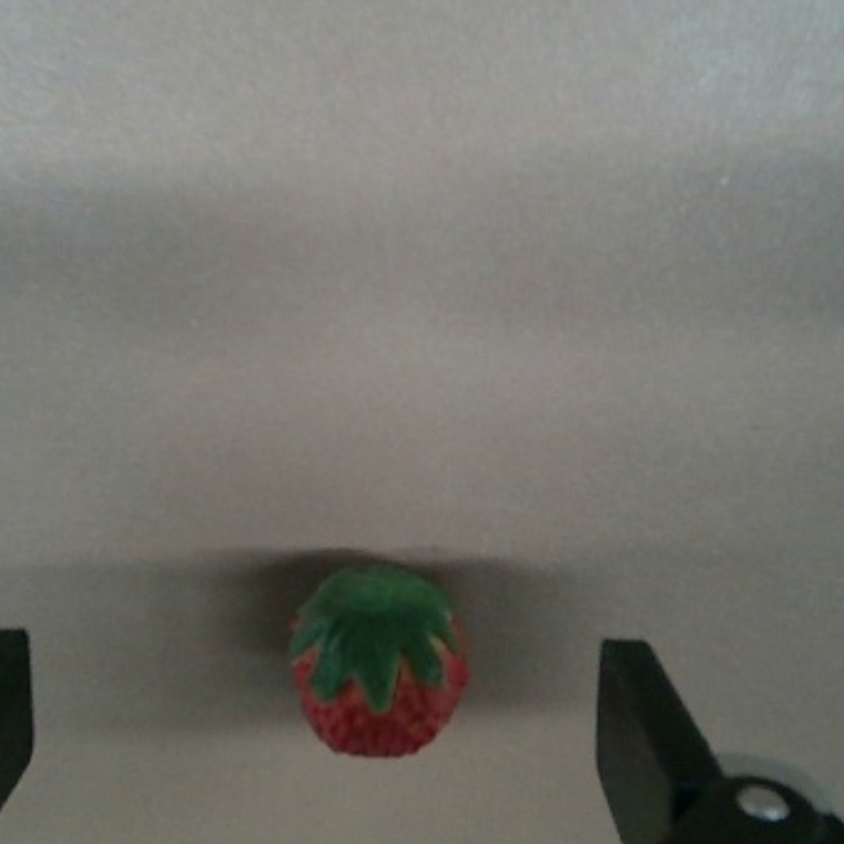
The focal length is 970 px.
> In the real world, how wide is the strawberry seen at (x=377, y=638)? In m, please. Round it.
0.03 m
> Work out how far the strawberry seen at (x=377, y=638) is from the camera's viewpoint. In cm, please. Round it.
16 cm
